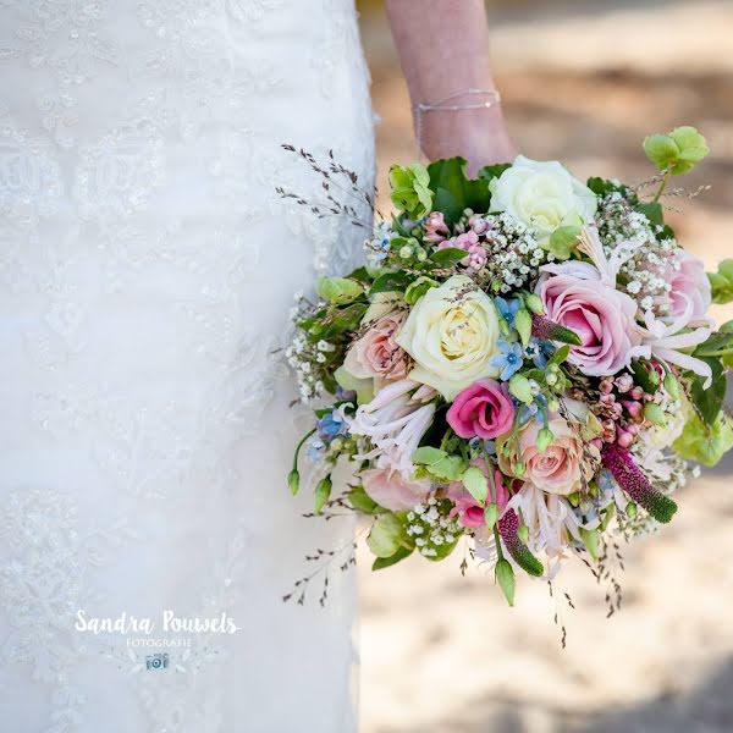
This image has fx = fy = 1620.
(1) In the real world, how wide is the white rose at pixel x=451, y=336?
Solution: Approx. 0.068m.
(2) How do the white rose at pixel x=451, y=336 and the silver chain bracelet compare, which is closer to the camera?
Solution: The white rose.
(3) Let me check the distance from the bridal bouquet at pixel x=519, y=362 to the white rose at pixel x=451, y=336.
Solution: Approx. 0.041m.
